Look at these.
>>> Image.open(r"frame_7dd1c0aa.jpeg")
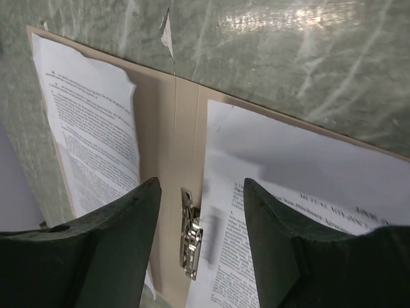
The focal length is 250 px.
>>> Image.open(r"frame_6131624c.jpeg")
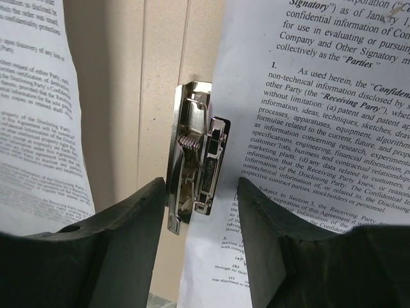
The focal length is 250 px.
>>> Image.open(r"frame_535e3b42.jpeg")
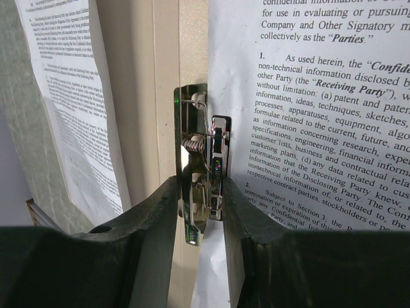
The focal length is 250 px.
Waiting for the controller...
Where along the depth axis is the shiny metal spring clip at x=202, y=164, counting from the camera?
Depth: 13.1 centimetres.
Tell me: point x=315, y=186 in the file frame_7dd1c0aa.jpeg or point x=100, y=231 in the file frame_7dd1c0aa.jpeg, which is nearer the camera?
Point x=100, y=231 in the file frame_7dd1c0aa.jpeg is in front.
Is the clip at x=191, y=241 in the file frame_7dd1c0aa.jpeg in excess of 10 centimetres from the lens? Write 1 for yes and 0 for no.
1
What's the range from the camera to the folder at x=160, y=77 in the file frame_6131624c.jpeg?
13.0 centimetres from the camera.
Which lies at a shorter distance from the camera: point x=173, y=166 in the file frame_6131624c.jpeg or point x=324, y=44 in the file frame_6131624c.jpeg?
Point x=324, y=44 in the file frame_6131624c.jpeg is in front.
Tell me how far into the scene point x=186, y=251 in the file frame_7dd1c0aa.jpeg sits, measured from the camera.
Somewhere near 24.9 centimetres.
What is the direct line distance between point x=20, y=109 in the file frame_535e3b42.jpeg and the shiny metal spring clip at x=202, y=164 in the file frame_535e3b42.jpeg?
It's about 30.6 centimetres.
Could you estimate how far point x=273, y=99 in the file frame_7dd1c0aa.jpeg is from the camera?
Looks like 13.9 centimetres.
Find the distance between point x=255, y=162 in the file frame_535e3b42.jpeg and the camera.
That's 11.9 centimetres.
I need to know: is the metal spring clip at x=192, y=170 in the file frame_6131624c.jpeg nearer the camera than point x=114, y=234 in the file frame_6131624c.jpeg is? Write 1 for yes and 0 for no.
0
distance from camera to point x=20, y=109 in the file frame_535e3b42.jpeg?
About 31.6 centimetres.
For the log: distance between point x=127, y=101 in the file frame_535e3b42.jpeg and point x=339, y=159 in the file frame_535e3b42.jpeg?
It's about 13.2 centimetres.
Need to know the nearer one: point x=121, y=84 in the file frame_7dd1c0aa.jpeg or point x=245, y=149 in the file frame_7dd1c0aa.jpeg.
Point x=245, y=149 in the file frame_7dd1c0aa.jpeg.
